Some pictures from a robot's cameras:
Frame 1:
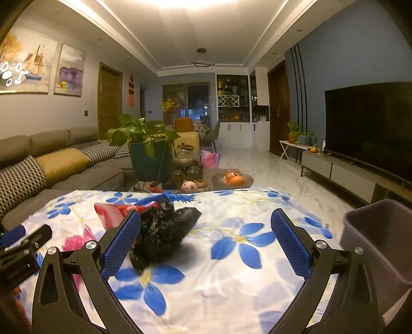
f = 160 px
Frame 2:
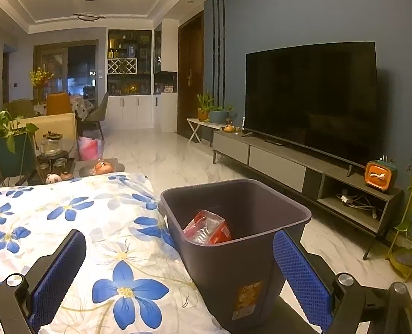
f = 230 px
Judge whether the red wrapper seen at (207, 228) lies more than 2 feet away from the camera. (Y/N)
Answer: N
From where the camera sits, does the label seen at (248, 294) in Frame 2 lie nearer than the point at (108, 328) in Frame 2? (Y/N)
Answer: N
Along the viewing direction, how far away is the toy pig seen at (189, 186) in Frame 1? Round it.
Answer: 2 feet
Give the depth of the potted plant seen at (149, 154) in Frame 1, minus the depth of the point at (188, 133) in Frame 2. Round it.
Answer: -12 feet
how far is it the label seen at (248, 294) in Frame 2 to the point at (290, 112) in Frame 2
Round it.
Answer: 6 feet
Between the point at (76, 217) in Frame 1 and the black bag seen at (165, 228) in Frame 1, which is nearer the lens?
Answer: the black bag seen at (165, 228) in Frame 1
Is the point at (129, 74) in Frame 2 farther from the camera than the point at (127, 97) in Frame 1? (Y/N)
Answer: Y
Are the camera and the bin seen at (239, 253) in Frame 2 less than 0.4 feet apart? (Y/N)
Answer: N
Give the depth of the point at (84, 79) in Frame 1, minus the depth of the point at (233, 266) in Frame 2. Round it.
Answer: 5 feet
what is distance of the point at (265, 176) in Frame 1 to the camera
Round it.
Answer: 7 feet
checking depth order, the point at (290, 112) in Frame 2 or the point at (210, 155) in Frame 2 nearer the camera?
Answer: the point at (290, 112) in Frame 2
